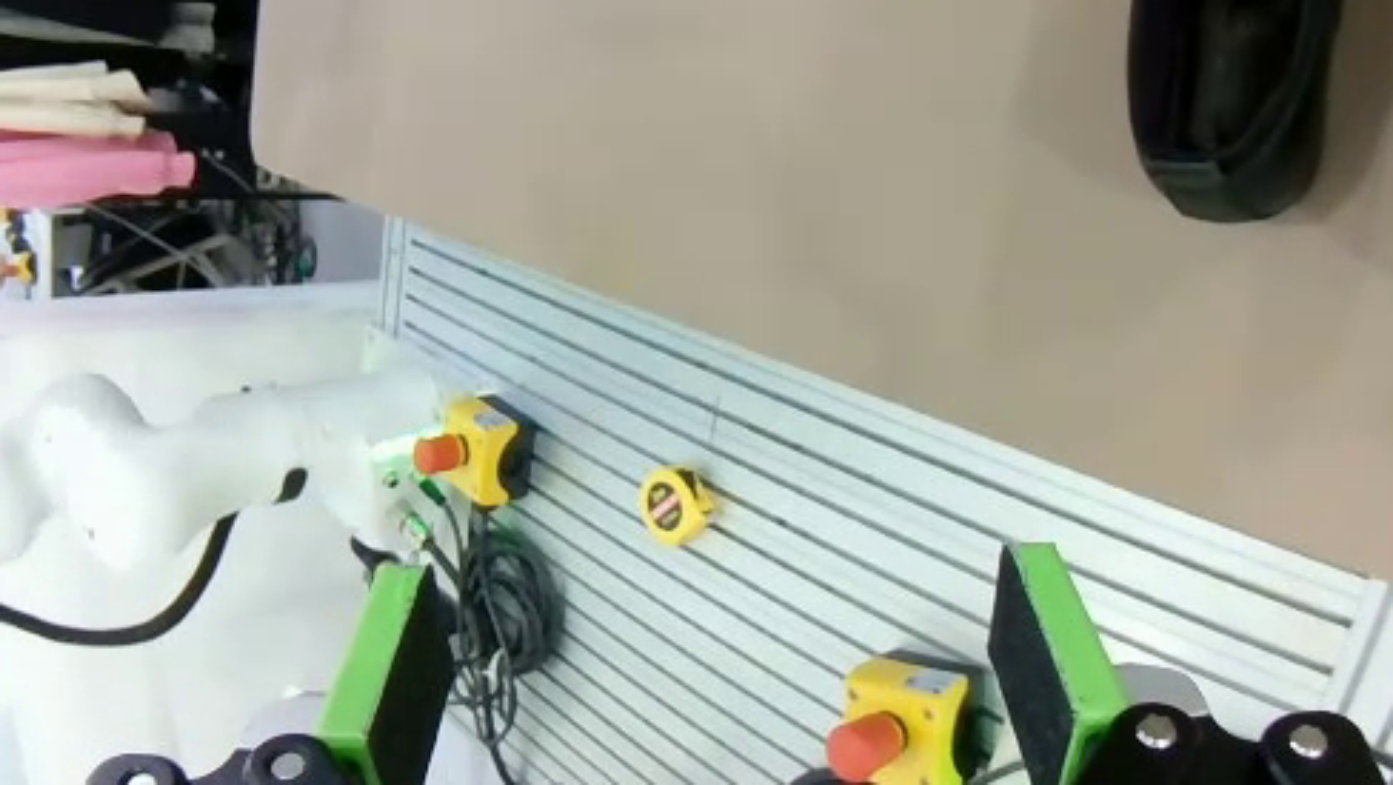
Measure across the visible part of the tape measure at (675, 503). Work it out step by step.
Physical span: about 6.0 cm
Opposite edges: (658, 469), (693, 538)
Span in pixels = sqrt((693 - 658)^2 + (538 - 469)^2) = 77 px
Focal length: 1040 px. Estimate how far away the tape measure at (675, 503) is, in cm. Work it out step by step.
Depth = focal length * physical span / span in pixels = 1040 * 6.0 / 77 = 81.0 cm
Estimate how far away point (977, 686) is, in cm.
63.0
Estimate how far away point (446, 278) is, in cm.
104.1
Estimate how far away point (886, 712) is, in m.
0.61
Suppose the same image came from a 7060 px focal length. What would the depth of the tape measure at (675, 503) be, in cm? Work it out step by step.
Depth = focal length * physical span / span in pixels = 7060 * 6.0 / 77 = 550.1 cm
